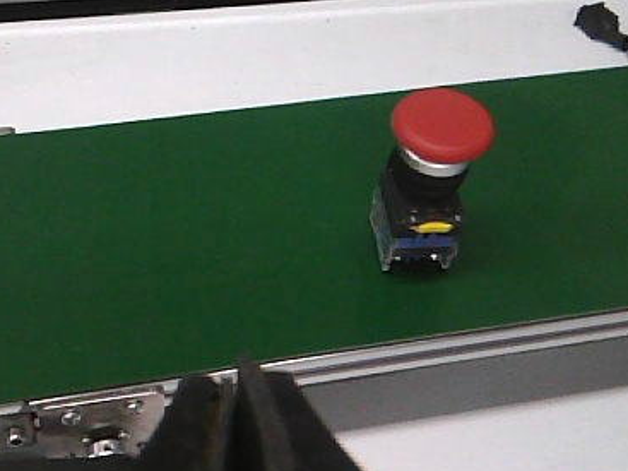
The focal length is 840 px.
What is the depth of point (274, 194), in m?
0.394
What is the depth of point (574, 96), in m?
0.445
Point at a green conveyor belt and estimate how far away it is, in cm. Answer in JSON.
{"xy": [67, 261], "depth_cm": 36.6}
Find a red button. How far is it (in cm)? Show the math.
Position in the image: (440, 124)
Edges: (392, 125), (493, 125)
Apparent size = 493 - 392 = 101 px
Physical size ~ 3.7 cm
Depth = focal length * physical size / apparent size = 840 * 3.7 / 101 = 30.8 cm
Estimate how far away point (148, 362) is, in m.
0.335
